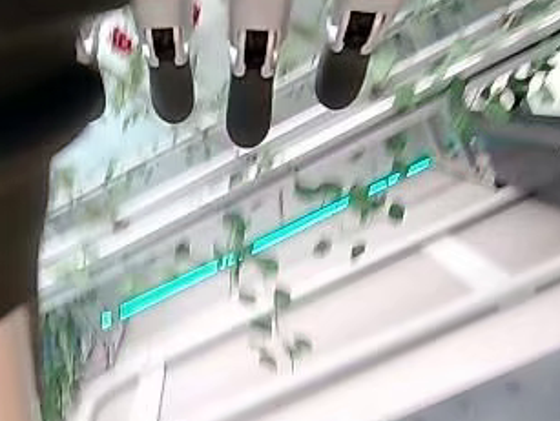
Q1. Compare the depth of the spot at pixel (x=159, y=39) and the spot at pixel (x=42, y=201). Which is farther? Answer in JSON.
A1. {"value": "spot at pixel (x=159, y=39)"}

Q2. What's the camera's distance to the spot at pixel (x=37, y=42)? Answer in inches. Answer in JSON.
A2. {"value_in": 2.2}

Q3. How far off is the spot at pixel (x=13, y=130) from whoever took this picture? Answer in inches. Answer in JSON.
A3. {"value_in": 2.3}

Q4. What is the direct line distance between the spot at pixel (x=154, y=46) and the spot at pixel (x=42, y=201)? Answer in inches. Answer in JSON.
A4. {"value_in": 4.1}

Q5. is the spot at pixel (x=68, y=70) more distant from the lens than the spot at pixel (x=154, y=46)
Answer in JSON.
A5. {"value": false}

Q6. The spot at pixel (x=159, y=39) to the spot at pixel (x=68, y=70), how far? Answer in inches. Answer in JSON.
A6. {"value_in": 4.4}

